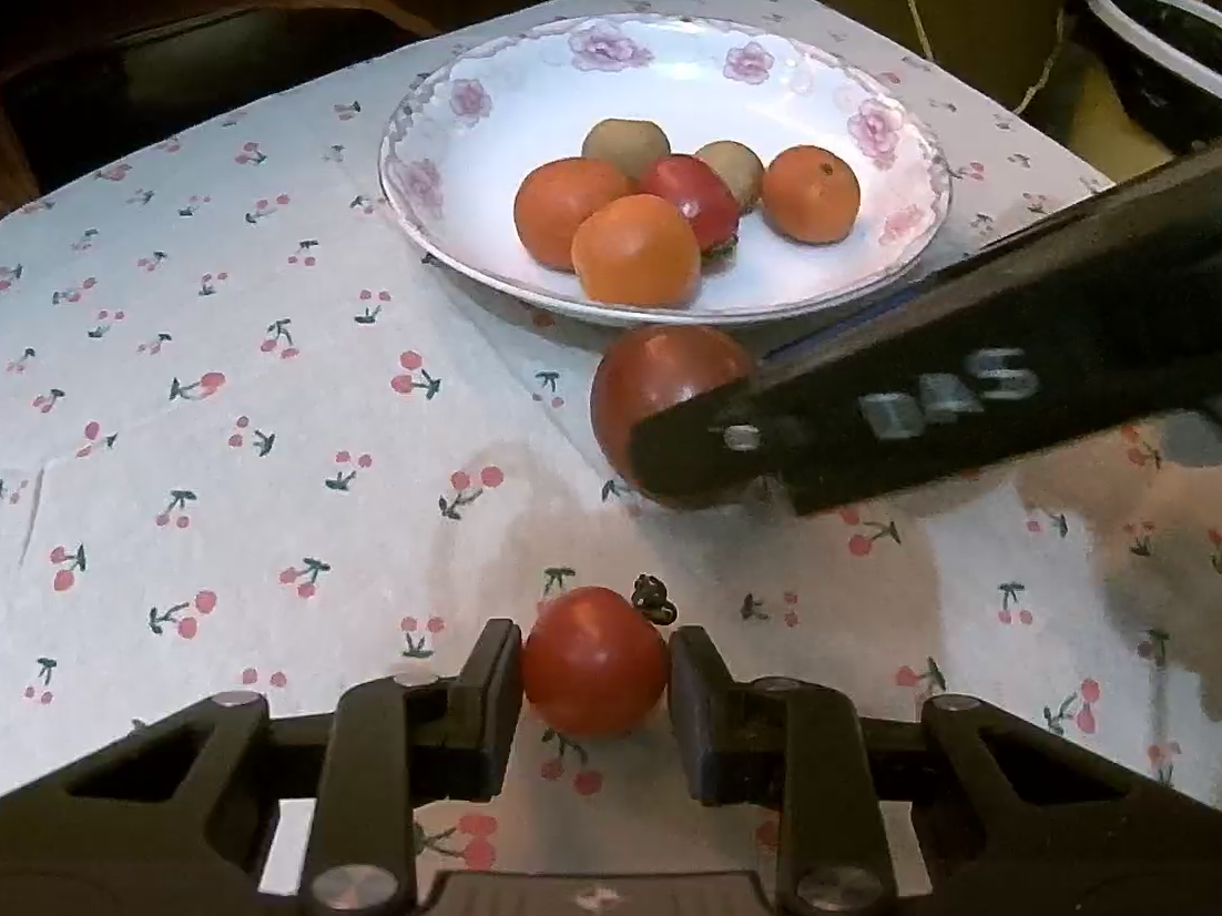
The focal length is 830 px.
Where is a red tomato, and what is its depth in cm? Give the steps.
Location: (591, 659)
Edges: (539, 613), (642, 716)
Span in pixels = √((642 - 539)² + (716 - 613)²) = 146 px
True span ≈ 2.6 cm
Depth = focal length × true span / span in pixels = 830 × 2.6 / 146 = 14.8 cm
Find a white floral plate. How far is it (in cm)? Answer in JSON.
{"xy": [518, 103], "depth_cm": 29.3}
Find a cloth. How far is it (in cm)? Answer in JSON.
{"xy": [185, 438], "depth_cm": 21.7}
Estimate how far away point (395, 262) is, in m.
0.263
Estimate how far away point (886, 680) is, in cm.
17.6
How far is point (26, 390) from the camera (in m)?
0.226
